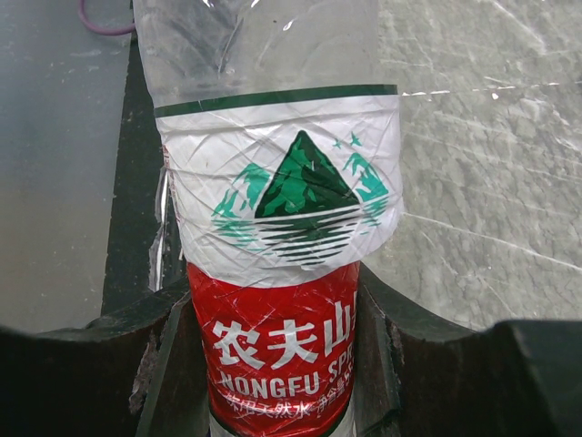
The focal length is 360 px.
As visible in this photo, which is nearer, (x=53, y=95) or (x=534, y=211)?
(x=534, y=211)

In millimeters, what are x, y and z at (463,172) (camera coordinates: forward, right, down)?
(323, 150, -40)

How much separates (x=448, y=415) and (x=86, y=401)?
3.9cm

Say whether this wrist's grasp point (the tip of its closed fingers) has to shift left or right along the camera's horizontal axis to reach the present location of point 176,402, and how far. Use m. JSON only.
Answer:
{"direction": "left", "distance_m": 0.016}

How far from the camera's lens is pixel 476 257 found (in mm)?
302

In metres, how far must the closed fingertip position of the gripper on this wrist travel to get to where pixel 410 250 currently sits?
0.190

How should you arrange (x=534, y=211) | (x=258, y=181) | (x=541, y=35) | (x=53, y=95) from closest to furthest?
(x=258, y=181), (x=534, y=211), (x=541, y=35), (x=53, y=95)

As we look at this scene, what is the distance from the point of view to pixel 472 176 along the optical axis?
32.1 centimetres

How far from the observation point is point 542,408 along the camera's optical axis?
0.029 metres

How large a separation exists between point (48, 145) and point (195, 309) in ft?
1.242

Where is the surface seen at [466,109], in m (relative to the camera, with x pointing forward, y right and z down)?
(0.339, 0.162, -0.102)

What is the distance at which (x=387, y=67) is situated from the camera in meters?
0.360

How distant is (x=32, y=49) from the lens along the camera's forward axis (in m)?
0.407

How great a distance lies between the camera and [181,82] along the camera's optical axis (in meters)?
0.073

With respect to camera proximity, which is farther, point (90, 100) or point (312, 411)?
point (90, 100)

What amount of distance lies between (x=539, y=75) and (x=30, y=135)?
522 mm

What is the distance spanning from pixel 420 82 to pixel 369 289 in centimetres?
31.4

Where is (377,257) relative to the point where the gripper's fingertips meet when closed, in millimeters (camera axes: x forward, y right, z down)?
(160, 74, 16)

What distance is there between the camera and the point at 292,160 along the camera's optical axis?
0.068m

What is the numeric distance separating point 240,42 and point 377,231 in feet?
0.156

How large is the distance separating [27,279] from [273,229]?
36.2cm

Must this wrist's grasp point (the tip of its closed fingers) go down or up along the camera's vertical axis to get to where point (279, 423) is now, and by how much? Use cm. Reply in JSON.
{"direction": "down", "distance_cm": 3.3}

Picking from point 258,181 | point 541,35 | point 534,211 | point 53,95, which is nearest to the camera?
point 258,181

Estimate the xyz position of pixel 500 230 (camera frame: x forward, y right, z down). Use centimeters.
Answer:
(30.6, 17.5, 1.2)

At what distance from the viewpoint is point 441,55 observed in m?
0.358

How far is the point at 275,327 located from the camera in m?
0.079

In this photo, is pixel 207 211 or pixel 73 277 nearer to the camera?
pixel 207 211
